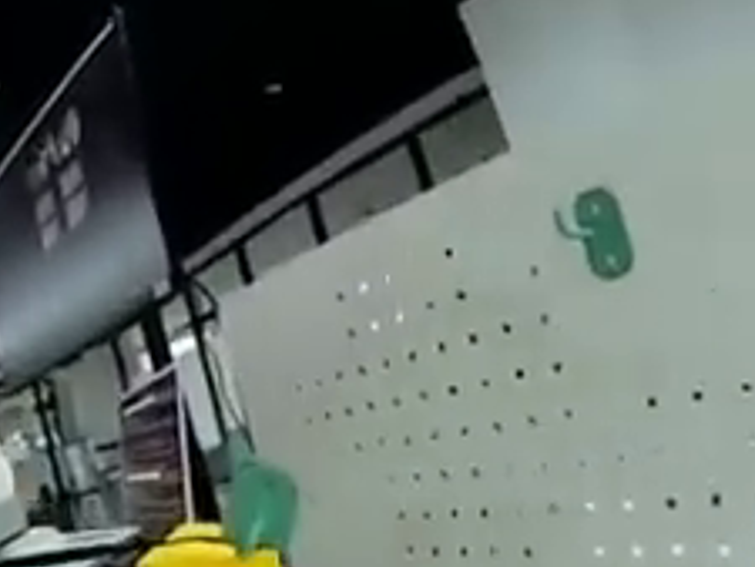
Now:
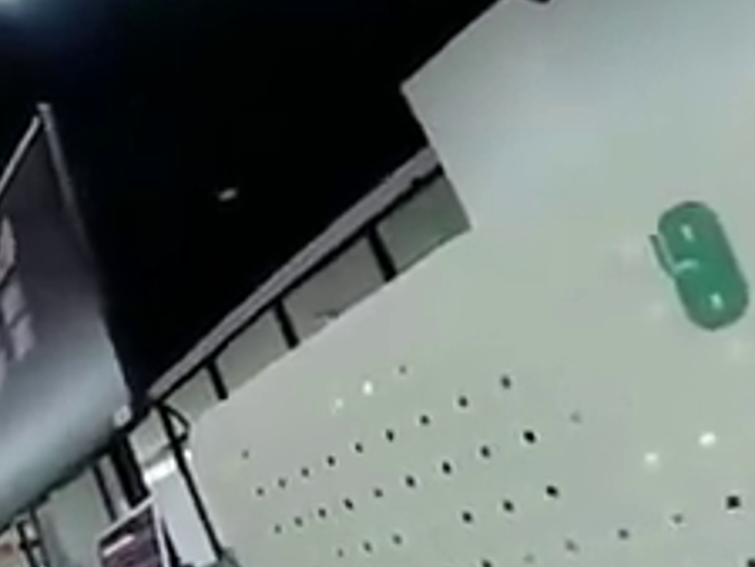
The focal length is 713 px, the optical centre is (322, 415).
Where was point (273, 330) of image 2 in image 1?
[303, 223]
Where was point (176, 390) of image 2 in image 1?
[206, 269]
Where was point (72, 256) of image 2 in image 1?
[128, 140]
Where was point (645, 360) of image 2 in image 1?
[558, 294]
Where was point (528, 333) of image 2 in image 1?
[480, 262]
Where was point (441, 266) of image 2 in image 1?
[425, 204]
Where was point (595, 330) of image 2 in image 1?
[526, 267]
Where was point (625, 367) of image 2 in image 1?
[544, 297]
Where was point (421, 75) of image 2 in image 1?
out of view
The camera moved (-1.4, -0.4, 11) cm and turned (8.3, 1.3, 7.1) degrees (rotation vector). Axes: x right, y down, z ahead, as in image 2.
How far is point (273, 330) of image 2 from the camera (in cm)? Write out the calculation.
Same point in image 1: (303, 223)
Lens distortion: small
Corrected for the turn = (303, 223) rotated by (-8.3, -1.3, -7.1) degrees = (271, 335)
Shift in y = 335 - 330 = 5 px, too small to triangulate
Depth by eye ~ 484.7 cm
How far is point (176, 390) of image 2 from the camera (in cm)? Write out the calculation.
Same point in image 1: (206, 269)
Lens distortion: small
Corrected for the turn = (206, 269) rotated by (-8.3, -1.3, -7.1) degrees = (181, 390)
Shift in x = 181 - 176 = 5 px, too small to triangulate
Depth by eye ~ 554.4 cm
